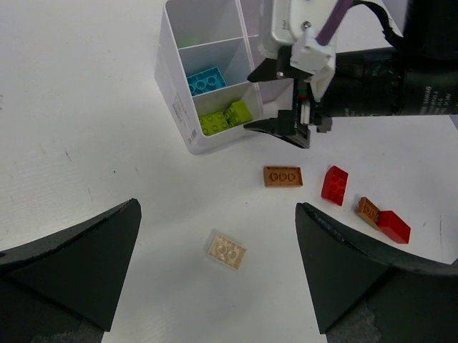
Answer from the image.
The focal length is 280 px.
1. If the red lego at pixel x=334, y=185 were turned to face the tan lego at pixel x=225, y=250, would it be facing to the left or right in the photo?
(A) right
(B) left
B
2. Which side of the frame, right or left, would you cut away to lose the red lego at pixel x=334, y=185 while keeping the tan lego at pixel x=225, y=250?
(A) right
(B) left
A
